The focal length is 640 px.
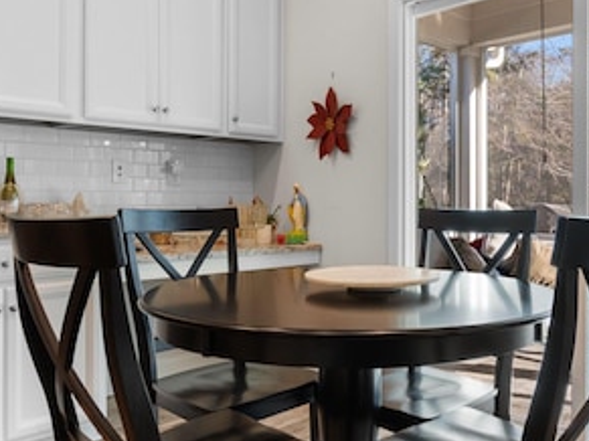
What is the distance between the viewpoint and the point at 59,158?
336 centimetres

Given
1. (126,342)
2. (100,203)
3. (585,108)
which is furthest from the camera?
(100,203)

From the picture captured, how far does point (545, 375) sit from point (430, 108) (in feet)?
7.48

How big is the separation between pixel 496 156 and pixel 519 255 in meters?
0.83

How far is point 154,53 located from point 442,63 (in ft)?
4.82

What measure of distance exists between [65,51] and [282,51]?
129 centimetres

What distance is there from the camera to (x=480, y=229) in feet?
7.32

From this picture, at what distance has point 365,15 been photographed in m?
3.30

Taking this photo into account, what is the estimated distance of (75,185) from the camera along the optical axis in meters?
3.42

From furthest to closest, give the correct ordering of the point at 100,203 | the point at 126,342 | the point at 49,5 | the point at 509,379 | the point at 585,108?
the point at 100,203, the point at 49,5, the point at 585,108, the point at 509,379, the point at 126,342

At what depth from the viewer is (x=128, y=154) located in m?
3.60

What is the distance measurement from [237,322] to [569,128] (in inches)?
75.3

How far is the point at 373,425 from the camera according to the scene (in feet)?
5.27

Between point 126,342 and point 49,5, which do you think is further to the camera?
point 49,5

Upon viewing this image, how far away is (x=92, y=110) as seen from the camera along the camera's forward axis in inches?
123

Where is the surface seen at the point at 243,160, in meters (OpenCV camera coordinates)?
(-0.31, -0.39, 4.09)

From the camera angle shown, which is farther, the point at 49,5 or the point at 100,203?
the point at 100,203

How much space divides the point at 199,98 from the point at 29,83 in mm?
868

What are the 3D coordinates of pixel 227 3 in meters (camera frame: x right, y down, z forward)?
(-0.37, -1.22, 3.55)

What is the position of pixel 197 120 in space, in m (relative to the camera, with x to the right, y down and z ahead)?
(-0.52, -0.55, 3.48)

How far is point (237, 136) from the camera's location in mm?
3666

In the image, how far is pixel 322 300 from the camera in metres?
1.52

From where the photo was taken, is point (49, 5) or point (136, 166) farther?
point (136, 166)
